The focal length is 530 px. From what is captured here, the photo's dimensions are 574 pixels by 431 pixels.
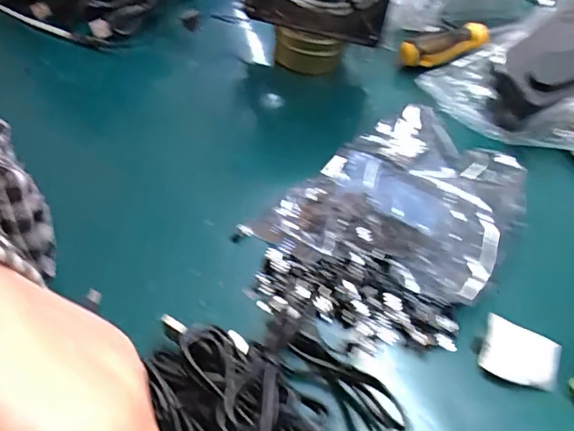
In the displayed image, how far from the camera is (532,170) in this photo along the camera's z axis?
40.7 cm

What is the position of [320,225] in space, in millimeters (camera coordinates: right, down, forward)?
(21, 6, 330)

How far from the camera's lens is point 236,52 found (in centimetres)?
46.4

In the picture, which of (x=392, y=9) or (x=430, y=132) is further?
(x=392, y=9)

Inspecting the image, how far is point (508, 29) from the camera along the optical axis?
0.507 m

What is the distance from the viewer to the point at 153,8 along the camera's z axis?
46.4 cm

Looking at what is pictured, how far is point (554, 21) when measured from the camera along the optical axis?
20.17 inches

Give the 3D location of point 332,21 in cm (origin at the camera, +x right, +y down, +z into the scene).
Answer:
(3.9, -16.6, 45.3)

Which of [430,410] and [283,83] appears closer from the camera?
[430,410]

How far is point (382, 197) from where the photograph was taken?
35.8cm

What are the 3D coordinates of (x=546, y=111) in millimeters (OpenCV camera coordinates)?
(195, -78, 398)

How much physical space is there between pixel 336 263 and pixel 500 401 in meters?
0.112

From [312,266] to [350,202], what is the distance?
2.51 inches

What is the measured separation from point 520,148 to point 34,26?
416 mm

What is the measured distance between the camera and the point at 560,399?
0.275 meters

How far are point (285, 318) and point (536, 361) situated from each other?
0.136 metres

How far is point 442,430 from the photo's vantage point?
259 mm

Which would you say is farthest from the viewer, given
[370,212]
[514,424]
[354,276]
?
[370,212]

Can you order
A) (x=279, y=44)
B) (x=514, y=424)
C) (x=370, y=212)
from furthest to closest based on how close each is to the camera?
(x=279, y=44) → (x=370, y=212) → (x=514, y=424)

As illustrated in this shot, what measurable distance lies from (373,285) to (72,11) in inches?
13.75

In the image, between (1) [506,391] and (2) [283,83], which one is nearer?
(1) [506,391]

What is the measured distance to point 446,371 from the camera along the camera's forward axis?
0.925 ft

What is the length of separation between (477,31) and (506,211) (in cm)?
20.9
